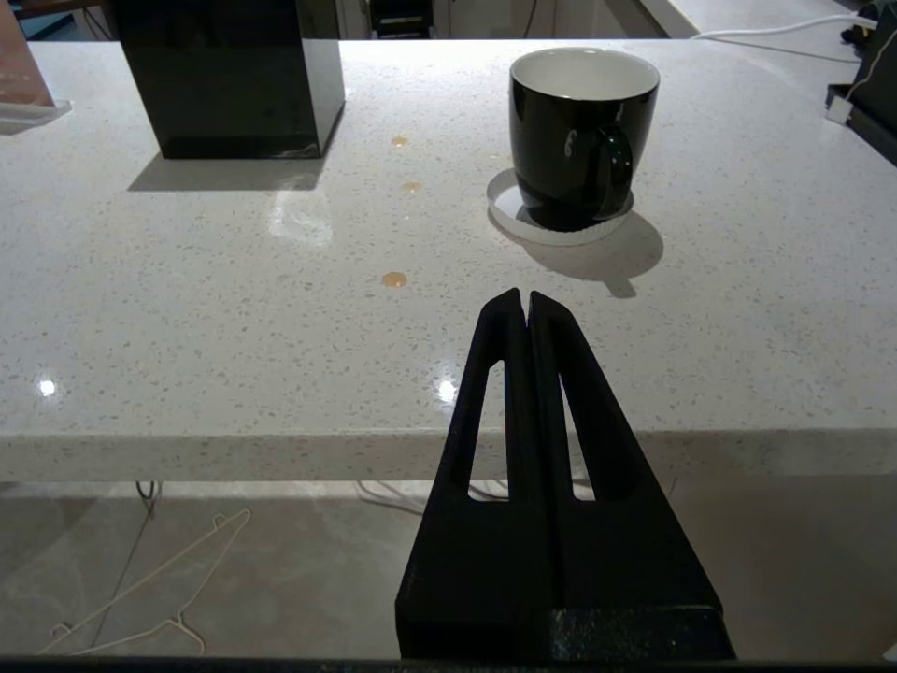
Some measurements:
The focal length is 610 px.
object width the cup at (583, 132) - 8.4 cm.
the cup at (583, 132) span - 12.0 cm.
the cup at (583, 132) depth - 34.6 cm.
